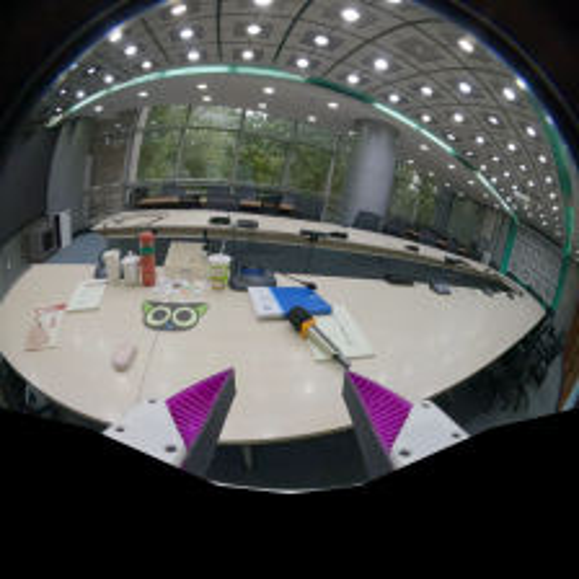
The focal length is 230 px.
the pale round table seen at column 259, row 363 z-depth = 58.3 cm
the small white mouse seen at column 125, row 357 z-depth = 44.2 cm
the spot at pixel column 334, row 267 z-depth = 305.3 cm
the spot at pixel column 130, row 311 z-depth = 64.0 cm
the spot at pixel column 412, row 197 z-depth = 688.5 cm
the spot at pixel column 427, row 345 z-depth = 77.9 cm
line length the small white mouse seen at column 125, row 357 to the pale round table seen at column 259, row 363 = 36.9 cm
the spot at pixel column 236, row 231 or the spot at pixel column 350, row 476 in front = The spot at pixel column 350, row 476
